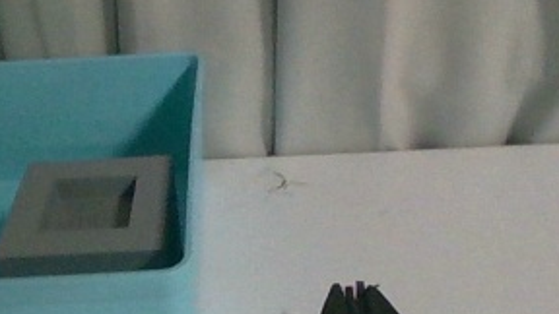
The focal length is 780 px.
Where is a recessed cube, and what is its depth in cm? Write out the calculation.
Location: (80, 216)
Opposite edges: (8, 220), (167, 211)
Span in pixels = √((167 - 8)² + (220 - 211)²) = 159 px
True span ≈ 8.9 cm
Distance = focal length · true span / span in pixels = 780 · 8.9 / 159 = 43.7 cm
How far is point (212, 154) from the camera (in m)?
0.620
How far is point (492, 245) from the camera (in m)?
0.527
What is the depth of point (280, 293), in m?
0.493
